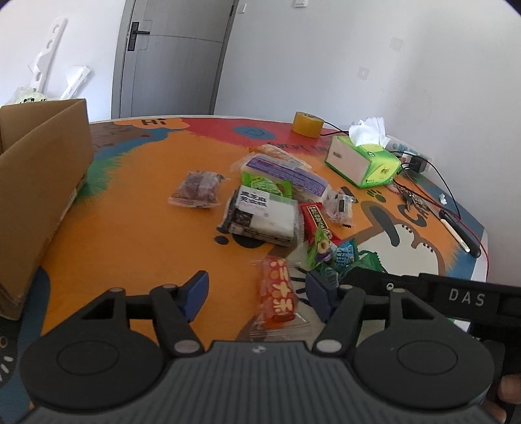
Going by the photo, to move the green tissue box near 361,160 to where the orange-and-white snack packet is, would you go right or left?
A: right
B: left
B: left
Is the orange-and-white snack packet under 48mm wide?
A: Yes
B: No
A: Yes
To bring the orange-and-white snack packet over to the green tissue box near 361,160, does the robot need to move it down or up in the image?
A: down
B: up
B: up
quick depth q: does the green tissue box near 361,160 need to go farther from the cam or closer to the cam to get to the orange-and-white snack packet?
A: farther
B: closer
B: closer
